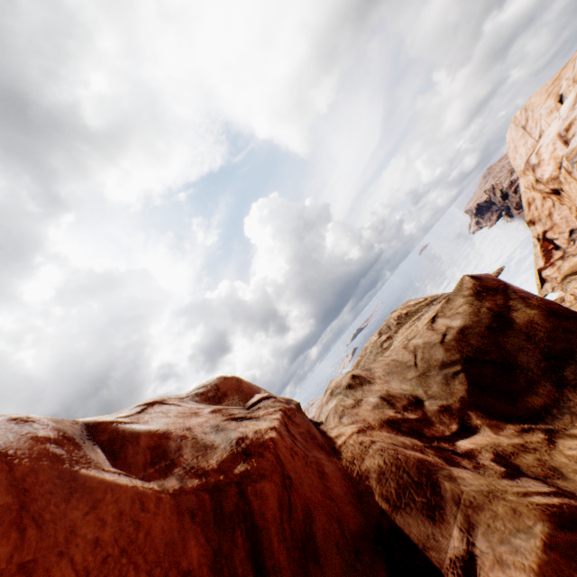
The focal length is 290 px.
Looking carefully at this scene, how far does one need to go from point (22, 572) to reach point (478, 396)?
25.0 feet

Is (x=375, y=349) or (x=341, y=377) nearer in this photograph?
(x=341, y=377)

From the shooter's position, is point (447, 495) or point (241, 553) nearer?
point (241, 553)

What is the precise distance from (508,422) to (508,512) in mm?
3178

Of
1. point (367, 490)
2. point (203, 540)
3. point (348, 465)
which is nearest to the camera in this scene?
point (203, 540)

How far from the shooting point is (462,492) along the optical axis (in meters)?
3.85

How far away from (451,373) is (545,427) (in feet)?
6.64

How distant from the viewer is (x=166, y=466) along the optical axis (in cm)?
398

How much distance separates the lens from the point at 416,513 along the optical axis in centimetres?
399

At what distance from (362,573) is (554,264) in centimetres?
7518

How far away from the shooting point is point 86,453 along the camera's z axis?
360cm

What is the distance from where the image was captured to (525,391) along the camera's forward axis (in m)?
6.04

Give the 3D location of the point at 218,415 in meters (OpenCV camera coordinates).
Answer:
(-1.51, 2.74, 6.23)

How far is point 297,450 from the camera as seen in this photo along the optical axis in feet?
16.4

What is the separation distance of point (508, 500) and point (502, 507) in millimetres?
189

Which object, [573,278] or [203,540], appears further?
[573,278]

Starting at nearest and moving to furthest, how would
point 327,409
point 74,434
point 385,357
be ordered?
1. point 74,434
2. point 327,409
3. point 385,357

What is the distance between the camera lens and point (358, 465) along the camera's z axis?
4984 mm

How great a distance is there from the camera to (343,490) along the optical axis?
460 centimetres

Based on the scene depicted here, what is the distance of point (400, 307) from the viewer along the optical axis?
44.9 feet

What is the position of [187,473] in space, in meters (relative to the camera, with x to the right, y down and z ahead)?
(-1.36, 2.48, 3.87)

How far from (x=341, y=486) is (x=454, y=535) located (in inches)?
64.5

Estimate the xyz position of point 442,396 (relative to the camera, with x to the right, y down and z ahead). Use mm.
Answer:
(3809, 2669, 7148)
